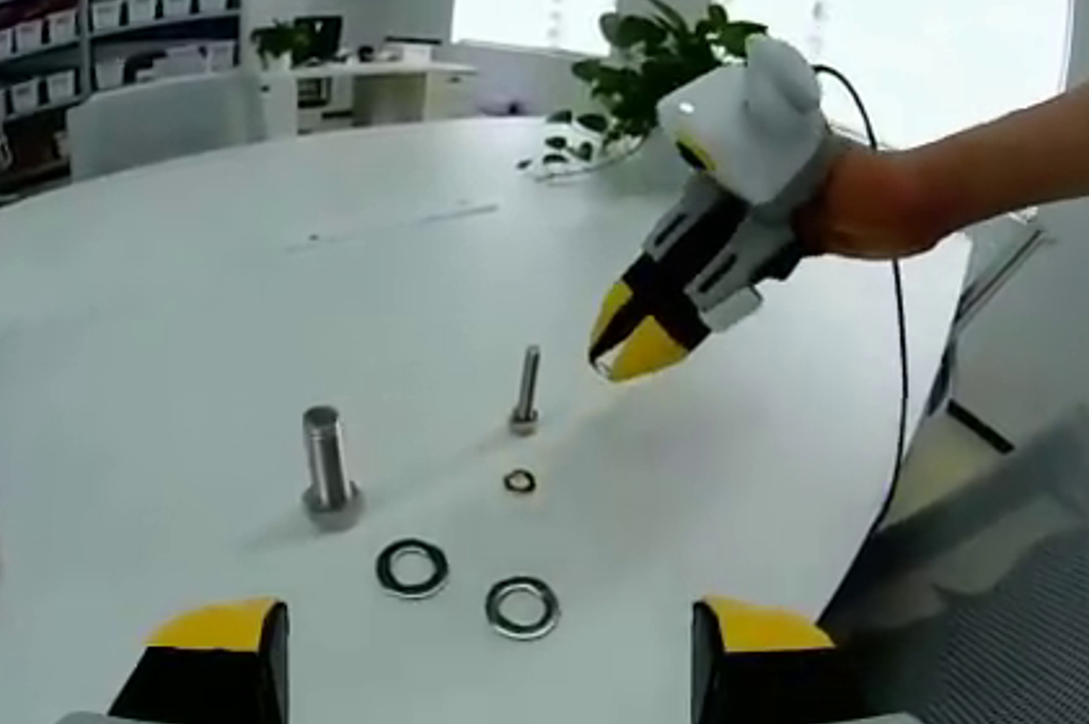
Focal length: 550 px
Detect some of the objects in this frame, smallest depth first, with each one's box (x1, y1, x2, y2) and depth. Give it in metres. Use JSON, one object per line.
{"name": "large metal bolt", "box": [303, 406, 362, 533], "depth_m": 0.273}
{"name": "small metal bolt", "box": [510, 346, 541, 437], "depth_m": 0.356}
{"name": "grey office chair", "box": [67, 70, 264, 181], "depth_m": 0.870}
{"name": "green potted plant", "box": [251, 21, 310, 70], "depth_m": 2.613}
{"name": "white storage bin", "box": [91, 0, 124, 31], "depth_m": 2.914}
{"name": "white storage bin", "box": [204, 41, 235, 72], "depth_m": 3.656}

